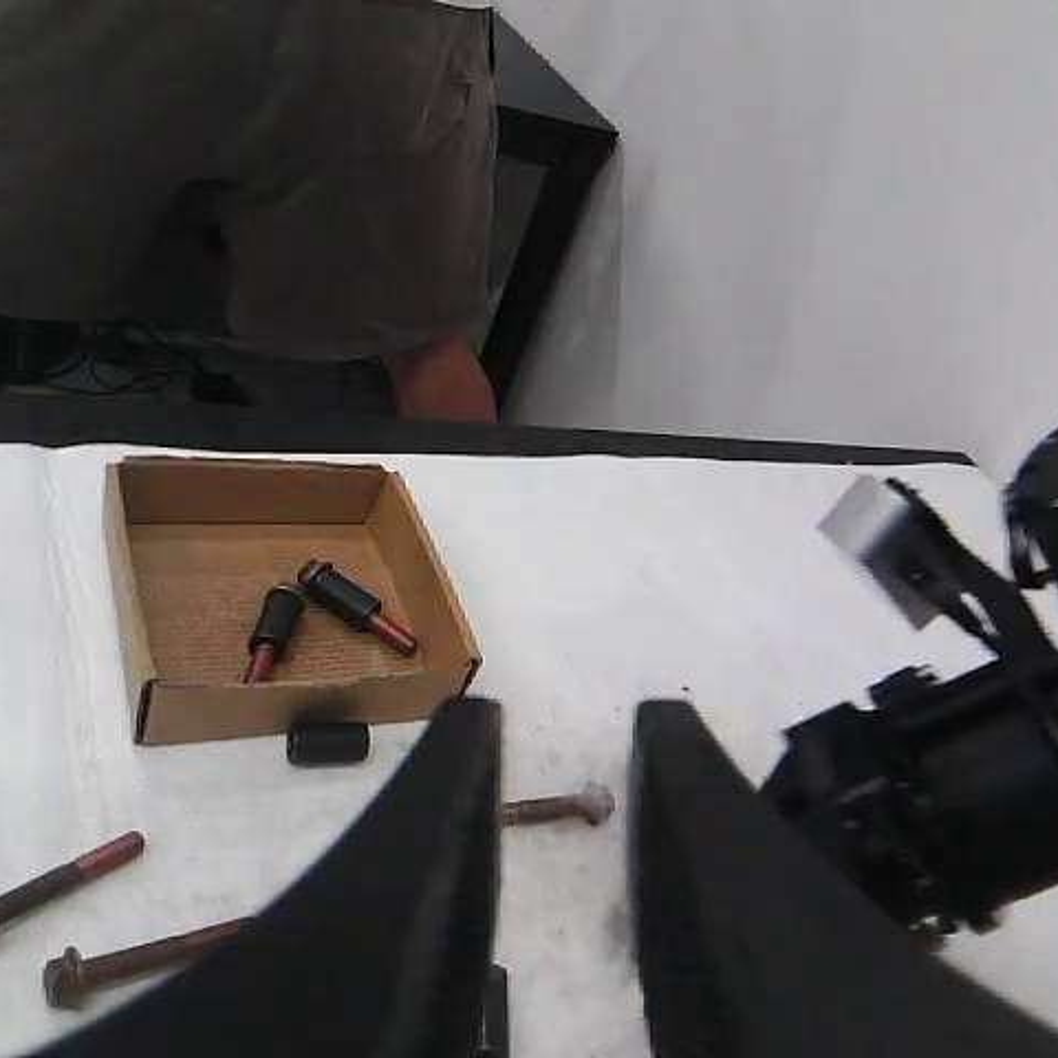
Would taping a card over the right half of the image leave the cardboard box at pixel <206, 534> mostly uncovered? yes
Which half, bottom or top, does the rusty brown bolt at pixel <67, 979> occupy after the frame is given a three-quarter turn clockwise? bottom
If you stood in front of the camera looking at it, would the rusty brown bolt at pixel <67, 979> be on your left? no
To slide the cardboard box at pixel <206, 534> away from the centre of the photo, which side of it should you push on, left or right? right
